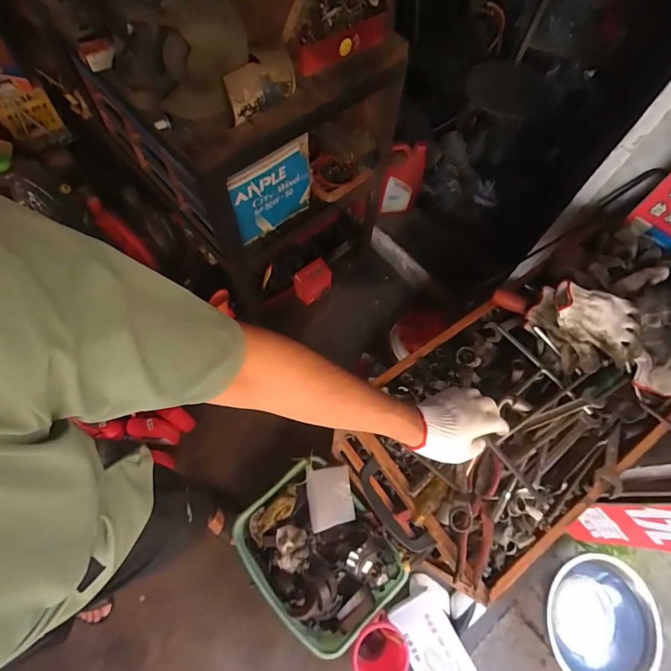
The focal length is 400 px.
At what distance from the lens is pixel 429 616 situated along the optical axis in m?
1.158

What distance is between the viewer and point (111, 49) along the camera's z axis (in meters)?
0.821

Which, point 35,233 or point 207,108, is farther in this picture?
point 207,108

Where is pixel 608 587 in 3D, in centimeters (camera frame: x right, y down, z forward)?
(88.9, 82.0, 129.6)

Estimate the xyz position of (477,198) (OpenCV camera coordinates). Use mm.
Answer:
(648, -627, 1820)

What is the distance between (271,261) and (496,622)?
1441 millimetres

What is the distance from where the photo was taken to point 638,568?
1.321 meters

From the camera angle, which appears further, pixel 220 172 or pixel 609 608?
pixel 609 608

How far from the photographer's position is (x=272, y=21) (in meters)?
0.720

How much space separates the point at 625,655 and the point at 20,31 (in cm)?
260.1

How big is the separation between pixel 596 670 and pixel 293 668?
903 millimetres

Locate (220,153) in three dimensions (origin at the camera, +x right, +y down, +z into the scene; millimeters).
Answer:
(-242, -384, 839)

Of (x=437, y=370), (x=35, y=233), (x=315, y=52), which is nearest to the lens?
(x=35, y=233)

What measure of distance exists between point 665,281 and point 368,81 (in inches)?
29.92

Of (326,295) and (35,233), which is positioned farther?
(326,295)

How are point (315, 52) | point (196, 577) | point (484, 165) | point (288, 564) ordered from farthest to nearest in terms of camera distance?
1. point (484, 165)
2. point (196, 577)
3. point (288, 564)
4. point (315, 52)

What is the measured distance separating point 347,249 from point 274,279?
32.3 centimetres

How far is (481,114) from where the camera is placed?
179.8 centimetres

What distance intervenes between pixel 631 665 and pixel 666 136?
1.428 m

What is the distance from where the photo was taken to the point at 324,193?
48.12 inches

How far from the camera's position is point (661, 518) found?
0.892 metres

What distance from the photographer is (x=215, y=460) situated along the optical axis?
52.65 inches

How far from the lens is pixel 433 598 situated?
119.8 centimetres
